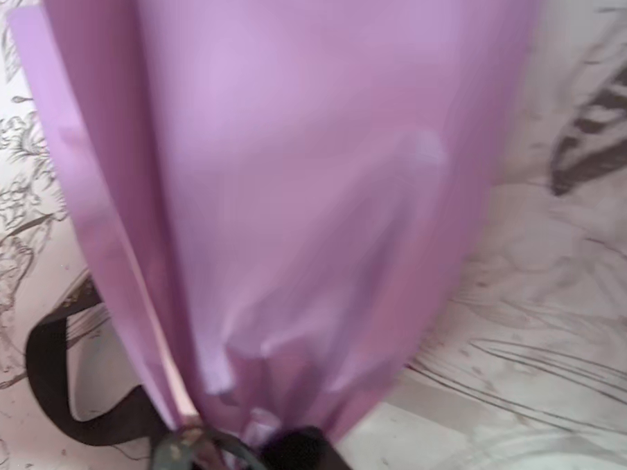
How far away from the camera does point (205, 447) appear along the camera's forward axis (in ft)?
0.437

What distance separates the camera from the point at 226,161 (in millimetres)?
142

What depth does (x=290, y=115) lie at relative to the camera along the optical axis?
0.141 m

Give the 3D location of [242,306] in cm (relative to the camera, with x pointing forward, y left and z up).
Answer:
(13.9, 2.2, -2.0)

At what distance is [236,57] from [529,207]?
105 millimetres

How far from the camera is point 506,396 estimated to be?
0.169 meters

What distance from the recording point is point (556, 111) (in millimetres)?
181

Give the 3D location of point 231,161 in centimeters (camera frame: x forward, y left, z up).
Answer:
(14.1, 2.5, 2.0)

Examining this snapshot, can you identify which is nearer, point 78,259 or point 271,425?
point 271,425

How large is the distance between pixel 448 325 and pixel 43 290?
230mm

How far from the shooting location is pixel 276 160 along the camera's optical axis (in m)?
0.141

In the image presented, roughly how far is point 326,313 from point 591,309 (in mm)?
79

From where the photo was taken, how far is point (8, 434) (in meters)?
0.256

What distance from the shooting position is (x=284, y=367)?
0.487 ft

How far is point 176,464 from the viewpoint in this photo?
129 mm

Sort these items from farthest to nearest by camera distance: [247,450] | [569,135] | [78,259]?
[78,259], [569,135], [247,450]

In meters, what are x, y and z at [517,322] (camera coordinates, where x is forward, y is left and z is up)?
(0.173, -0.062, -0.028)

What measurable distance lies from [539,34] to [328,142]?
0.294 ft

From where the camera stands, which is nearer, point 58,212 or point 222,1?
point 222,1

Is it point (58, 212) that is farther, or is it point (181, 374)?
point (58, 212)

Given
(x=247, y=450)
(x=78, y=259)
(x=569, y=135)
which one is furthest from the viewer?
(x=78, y=259)

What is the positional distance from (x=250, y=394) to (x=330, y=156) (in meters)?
0.072

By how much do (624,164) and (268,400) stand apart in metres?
0.124
